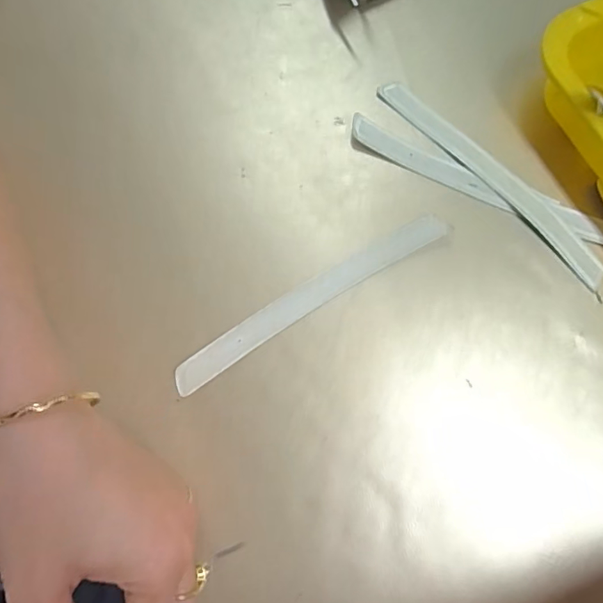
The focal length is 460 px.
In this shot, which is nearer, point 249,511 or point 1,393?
point 1,393

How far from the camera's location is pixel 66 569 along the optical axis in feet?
0.58

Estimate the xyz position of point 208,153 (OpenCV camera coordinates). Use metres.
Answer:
(-0.063, -0.101, 0.312)

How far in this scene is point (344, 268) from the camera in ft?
0.96

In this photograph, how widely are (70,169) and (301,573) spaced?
281mm

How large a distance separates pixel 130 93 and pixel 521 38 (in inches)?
11.04

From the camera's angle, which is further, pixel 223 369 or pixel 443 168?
pixel 443 168

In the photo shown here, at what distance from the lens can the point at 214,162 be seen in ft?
1.02

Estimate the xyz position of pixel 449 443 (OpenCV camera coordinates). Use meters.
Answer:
(0.086, 0.083, 0.267)

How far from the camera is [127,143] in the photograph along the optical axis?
1.034ft

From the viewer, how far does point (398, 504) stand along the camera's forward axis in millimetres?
257

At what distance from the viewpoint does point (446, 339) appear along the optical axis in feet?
0.92

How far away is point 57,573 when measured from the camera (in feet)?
0.58

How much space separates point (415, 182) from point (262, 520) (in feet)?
0.76

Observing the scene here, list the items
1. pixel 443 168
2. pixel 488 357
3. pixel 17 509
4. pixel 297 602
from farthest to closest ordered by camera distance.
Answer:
pixel 443 168 → pixel 488 357 → pixel 297 602 → pixel 17 509

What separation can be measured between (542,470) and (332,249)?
7.07 inches

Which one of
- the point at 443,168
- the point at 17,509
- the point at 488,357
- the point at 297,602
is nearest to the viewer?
the point at 17,509

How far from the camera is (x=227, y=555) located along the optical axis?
0.25 meters

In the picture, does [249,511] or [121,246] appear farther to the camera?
[121,246]

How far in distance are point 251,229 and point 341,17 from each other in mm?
179

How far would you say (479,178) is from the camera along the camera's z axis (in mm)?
305

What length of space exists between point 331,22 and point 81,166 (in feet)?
0.68

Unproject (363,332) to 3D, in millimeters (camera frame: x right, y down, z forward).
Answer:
(38, 19, 281)
